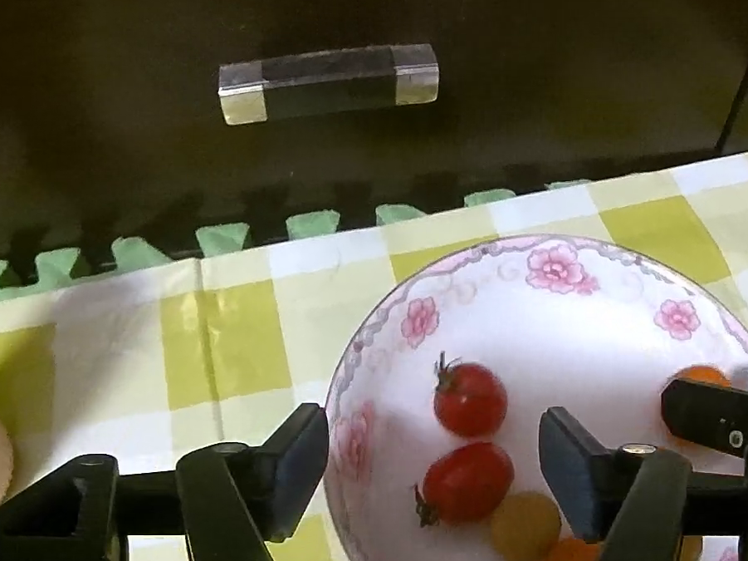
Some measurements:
Determine the physical width of the dark red tomato at (469, 482). (Unit: cm) Reply in plain English.
The dark red tomato at (469, 482): about 3.5cm.
Measure the white flowered plate at (589, 328) to the dark red tomato at (469, 482), straight line. (Unit: cm) Reply in plain English.
9.5cm or so.
Can you see whether the dark red tomato at (469, 482) or the white flowered plate at (589, 328) is farther from the camera? Reply in plain English.
It would be the white flowered plate.
